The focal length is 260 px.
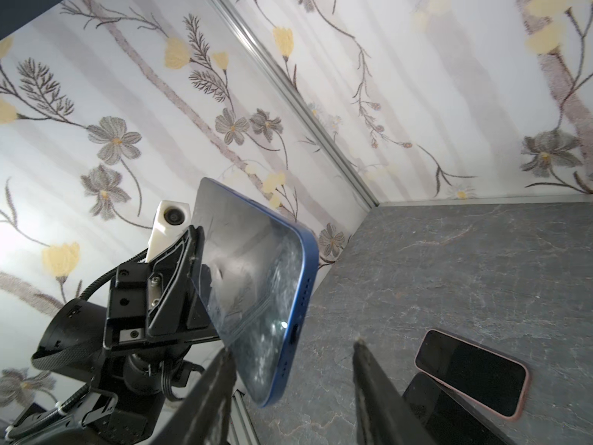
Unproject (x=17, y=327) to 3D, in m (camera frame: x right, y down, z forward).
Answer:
(-0.606, 0.213, 0.552)

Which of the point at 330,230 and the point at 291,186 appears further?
the point at 330,230

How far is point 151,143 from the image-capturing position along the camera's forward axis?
65.2 cm

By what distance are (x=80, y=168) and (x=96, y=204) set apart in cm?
8.4

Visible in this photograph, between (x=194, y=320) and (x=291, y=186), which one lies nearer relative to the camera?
(x=194, y=320)

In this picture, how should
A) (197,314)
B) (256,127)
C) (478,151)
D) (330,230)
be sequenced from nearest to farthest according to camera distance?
(197,314) → (478,151) → (256,127) → (330,230)

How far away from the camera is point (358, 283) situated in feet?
2.366

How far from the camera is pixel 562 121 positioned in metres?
0.441

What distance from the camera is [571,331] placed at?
0.366 metres

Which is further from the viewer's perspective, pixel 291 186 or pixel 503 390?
pixel 291 186

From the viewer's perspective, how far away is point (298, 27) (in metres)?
0.627

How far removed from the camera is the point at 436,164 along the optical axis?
674 mm

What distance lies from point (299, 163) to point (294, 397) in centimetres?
61.0

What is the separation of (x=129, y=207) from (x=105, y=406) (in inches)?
19.15

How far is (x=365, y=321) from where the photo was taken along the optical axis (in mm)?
621

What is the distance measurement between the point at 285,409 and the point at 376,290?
34.2 centimetres

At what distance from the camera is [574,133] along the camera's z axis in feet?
1.452

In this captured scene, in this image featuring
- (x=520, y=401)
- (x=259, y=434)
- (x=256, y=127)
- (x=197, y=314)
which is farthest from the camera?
(x=256, y=127)

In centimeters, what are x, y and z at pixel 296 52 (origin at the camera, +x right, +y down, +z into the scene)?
(-0.2, -43.3, 68.6)

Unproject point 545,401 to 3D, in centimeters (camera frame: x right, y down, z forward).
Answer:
(31.7, 21.5, 34.2)

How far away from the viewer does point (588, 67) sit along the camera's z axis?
0.377 metres

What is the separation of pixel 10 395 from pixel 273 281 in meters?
0.819

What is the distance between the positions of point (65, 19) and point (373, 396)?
0.872 m
